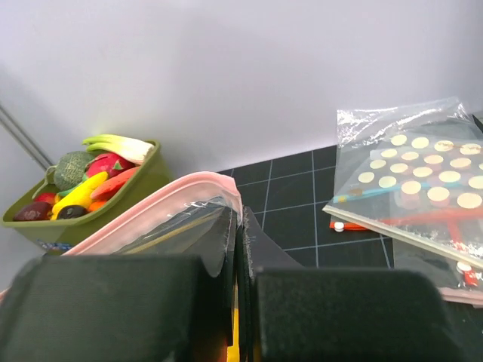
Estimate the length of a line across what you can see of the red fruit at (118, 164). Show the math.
Actual size: about 10.5 cm
Edge pixels: (89, 164), (134, 165)
Size in the image = sqrt((134 - 89)^2 + (165 - 164)^2) = 45 px
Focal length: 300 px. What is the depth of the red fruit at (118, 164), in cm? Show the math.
Depth = focal length * actual size / size in the image = 300 * 10.5 / 45 = 70.0 cm
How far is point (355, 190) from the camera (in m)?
0.548
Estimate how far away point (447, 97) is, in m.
0.635
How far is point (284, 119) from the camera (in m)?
0.722
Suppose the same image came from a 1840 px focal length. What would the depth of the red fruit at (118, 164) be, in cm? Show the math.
Depth = focal length * actual size / size in the image = 1840 * 10.5 / 45 = 429.3 cm
